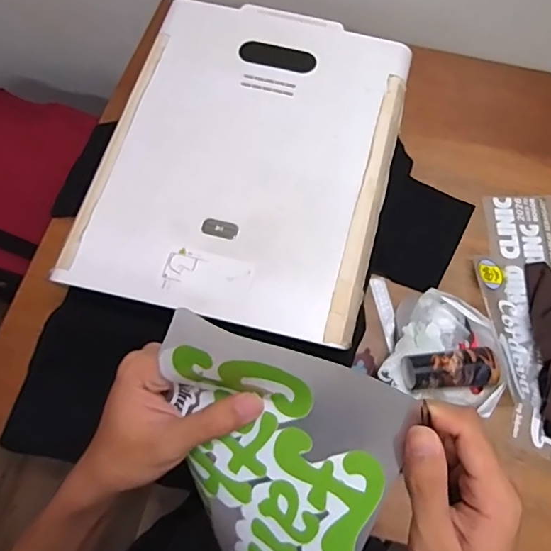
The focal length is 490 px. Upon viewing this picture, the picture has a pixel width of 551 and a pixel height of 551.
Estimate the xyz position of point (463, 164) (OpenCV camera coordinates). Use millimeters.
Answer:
(358, -212, 886)

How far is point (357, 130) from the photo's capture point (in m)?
0.71

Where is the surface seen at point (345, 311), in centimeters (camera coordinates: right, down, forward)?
(9.4, 4.7, 63.8)

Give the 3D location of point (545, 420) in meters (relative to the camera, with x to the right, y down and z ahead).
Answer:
(0.419, 0.224, 0.725)

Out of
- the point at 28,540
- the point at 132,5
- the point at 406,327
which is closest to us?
the point at 28,540

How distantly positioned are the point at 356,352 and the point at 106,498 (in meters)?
0.51

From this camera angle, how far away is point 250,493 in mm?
298

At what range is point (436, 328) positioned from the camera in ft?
2.51

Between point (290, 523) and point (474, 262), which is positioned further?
point (474, 262)

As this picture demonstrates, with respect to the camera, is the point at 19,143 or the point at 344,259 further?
the point at 19,143

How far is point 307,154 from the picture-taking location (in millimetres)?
708

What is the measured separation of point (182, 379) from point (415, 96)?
2.681 ft

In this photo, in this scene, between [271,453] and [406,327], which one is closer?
[271,453]

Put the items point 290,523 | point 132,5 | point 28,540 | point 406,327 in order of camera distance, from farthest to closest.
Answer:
1. point 132,5
2. point 406,327
3. point 28,540
4. point 290,523

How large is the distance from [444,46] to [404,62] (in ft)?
1.22

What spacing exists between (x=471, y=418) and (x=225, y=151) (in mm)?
555

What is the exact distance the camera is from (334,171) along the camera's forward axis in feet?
2.28

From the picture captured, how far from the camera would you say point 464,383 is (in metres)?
0.69

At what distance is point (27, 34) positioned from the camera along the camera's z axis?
166.1 cm

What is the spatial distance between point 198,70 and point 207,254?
0.31 metres

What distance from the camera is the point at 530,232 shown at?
826 mm

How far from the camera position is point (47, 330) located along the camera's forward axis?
77.5 cm

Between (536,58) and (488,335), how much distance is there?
628mm
